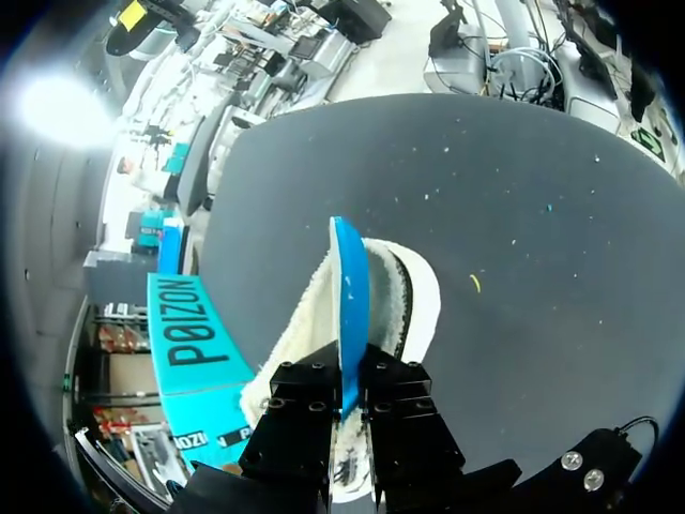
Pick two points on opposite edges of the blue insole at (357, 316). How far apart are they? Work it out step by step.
True size ≈ 1.4 cm
Edges: (338, 318), (370, 316)
Size in pixels = √((370 − 338)² + (318 − 316)²) = 32 px
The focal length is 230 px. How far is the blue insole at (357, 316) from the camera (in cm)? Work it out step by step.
Distance from the camera = focal length × true size ÷ size in pixels = 230 × 1.4 ÷ 32 = 10.1 cm
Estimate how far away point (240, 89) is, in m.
2.037
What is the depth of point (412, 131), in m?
0.169
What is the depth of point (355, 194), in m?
0.202
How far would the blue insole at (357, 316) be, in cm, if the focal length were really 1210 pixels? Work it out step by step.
Distance from the camera = focal length × true size ÷ size in pixels = 1210 × 1.4 ÷ 32 = 52.9 cm
